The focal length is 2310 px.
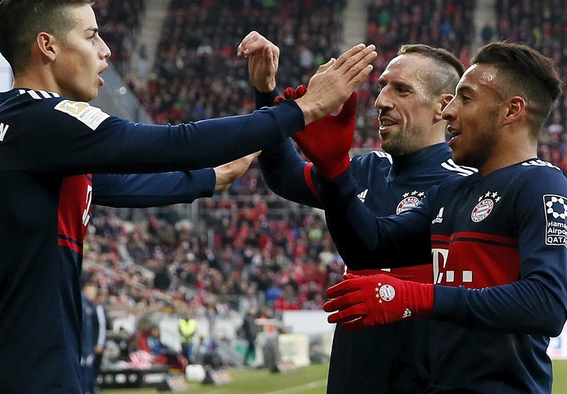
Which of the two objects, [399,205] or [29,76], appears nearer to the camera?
[29,76]

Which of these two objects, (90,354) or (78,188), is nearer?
(78,188)

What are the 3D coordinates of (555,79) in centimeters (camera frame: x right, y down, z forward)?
(92, -40, 785)

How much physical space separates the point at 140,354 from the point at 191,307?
14.2 metres

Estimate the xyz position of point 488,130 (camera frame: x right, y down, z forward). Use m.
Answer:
(0.70, -0.22, 7.85)

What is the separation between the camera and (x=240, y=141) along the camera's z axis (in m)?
7.31

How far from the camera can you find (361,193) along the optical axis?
1015cm

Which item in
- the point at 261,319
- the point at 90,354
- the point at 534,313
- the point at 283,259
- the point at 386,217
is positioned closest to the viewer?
the point at 534,313

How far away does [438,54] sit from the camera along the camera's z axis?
10111 mm

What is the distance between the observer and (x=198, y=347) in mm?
53946

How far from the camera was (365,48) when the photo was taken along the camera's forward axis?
8253mm

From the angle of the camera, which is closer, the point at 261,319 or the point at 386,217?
the point at 386,217

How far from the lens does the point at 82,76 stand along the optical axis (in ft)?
25.1

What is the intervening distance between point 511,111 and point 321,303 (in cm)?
5816

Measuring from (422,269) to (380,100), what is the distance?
860 millimetres

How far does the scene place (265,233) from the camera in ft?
247

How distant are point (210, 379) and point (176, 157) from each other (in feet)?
131

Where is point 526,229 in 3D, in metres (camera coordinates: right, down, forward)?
(0.74, 0.10, 7.10)

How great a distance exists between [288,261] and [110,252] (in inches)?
337

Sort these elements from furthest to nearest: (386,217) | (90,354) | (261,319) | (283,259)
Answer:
(283,259), (261,319), (90,354), (386,217)

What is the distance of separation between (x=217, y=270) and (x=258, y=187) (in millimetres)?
9358

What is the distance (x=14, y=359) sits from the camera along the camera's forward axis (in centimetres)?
694

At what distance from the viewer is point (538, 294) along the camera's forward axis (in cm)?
684
